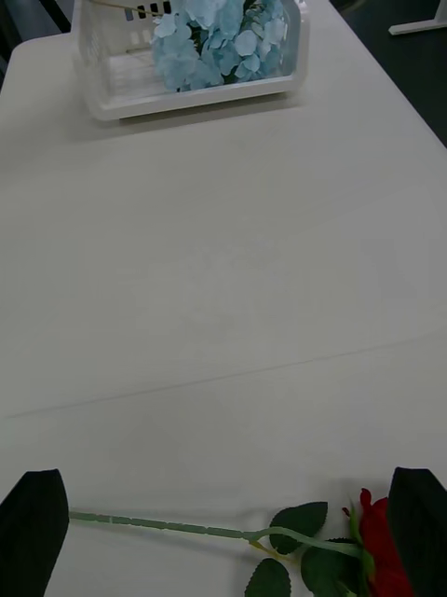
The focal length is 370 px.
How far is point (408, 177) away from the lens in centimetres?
51.5

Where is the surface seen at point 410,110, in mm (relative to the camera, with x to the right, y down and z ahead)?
(315, -311, 596)

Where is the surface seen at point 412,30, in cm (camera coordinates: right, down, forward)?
(117.8, -164.1, 220.7)

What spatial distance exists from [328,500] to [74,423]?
252 millimetres

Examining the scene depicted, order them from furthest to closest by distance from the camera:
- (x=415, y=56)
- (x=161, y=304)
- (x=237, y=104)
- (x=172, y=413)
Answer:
(x=415, y=56) > (x=237, y=104) > (x=161, y=304) > (x=172, y=413)

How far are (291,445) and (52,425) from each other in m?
0.238

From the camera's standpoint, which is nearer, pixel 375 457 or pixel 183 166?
pixel 375 457

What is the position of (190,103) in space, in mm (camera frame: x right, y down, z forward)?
(-47, -329, 608)

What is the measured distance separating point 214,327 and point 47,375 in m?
0.191

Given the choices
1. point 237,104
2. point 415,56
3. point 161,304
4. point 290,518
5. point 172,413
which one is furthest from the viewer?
point 415,56

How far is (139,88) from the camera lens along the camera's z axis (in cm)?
67.7

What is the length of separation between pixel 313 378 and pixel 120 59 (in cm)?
73.9

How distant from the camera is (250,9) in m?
0.590

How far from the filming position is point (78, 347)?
414mm

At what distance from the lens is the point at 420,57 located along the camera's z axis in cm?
206.1

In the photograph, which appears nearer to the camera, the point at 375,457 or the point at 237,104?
the point at 375,457

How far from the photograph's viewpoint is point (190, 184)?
54.3 centimetres

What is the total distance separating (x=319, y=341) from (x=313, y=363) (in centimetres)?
2.6

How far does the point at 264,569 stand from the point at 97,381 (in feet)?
0.763

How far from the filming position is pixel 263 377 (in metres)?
0.379

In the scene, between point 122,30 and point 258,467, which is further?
point 122,30

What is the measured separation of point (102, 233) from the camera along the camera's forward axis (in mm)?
505

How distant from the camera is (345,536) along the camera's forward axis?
0.988 ft
